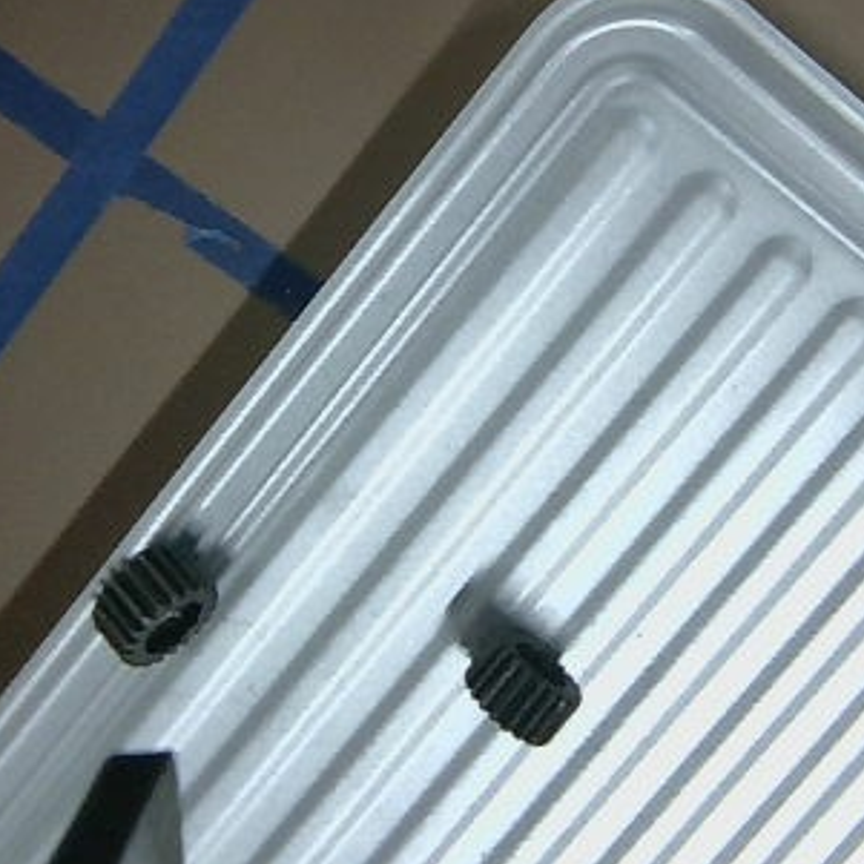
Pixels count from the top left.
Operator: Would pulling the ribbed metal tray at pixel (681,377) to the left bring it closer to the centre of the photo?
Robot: yes
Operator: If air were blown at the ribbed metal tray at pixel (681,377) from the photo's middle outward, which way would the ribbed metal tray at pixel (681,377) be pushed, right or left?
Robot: right
